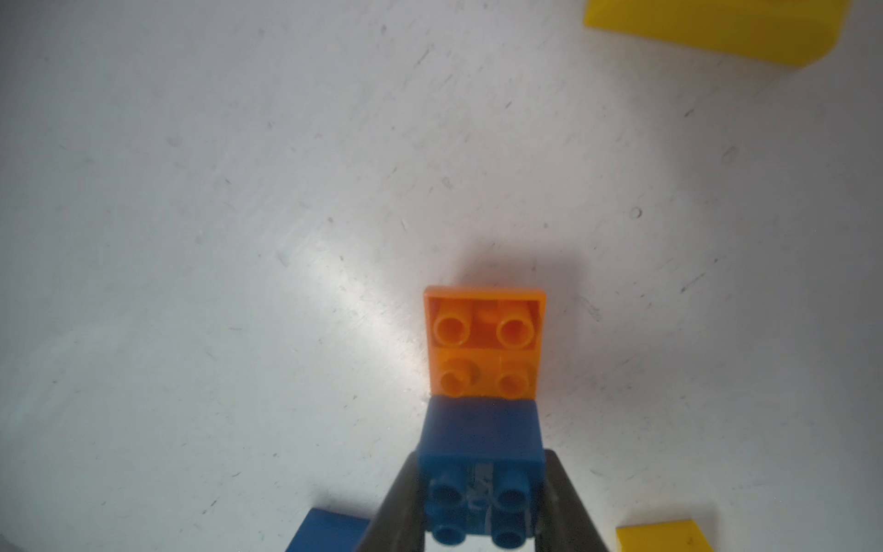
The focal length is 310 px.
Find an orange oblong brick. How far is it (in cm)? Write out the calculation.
Position in the image: (483, 323)
Edge pixels: (428, 341), (541, 344)
Size in pixels = sqrt((541 - 428)^2 + (344 - 341)^2) = 113 px
True size ≈ 3.1 cm
Distance = focal length * true size / size in pixels = 310 * 3.1 / 113 = 8.5 cm
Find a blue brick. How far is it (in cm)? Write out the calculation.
Position in the image: (479, 449)
Edge pixels: (420, 468), (543, 475)
Size in pixels = sqrt((543 - 420)^2 + (475 - 468)^2) = 123 px
True size ≈ 3.0 cm
Distance = focal length * true size / size in pixels = 310 * 3.0 / 123 = 7.6 cm
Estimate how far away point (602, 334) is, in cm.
10.5
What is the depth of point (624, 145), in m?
0.09
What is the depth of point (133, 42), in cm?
9.1
